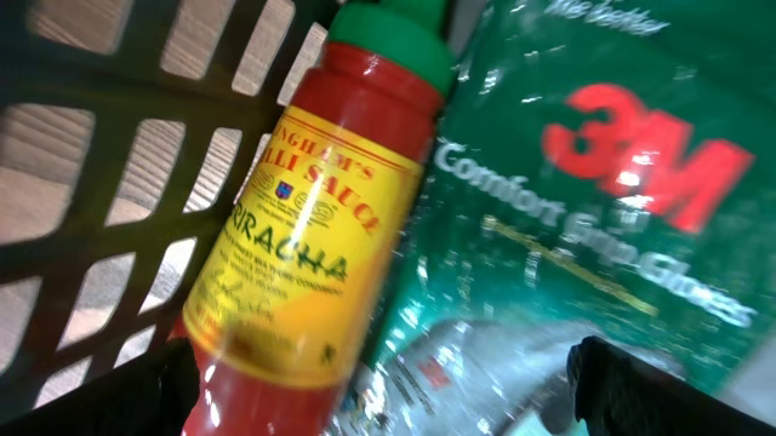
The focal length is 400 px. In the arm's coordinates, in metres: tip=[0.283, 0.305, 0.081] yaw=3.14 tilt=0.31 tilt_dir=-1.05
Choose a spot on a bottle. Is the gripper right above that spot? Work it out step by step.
Bottle: at (273, 321)
Where the gripper would land: (408, 286)
Error right in the picture ≈ -0.032 m
Error up in the picture ≈ 0.004 m
Picture right, in the arm's axes = (cos(yaw), sin(yaw)) = (cos(3.14), sin(3.14)) = (-1.000, 0.002)
Picture up, in the arm's axes = (-sin(yaw), cos(yaw)) = (-0.002, -1.000)
Move = error right × picture right + error up × picture up = -0.032 × (-1.000, 0.002) + 0.004 × (-0.002, -1.000) = (0.032, -0.004) m
Target = tip + move = (0.283, 0.305) + (0.032, -0.004) = (0.315, 0.301) m
Length of the move = √(0.032² + (-0.004)²) = 0.032 m
Lined up (within 0.02 m)? 0.032 ≥ 0.02, so no
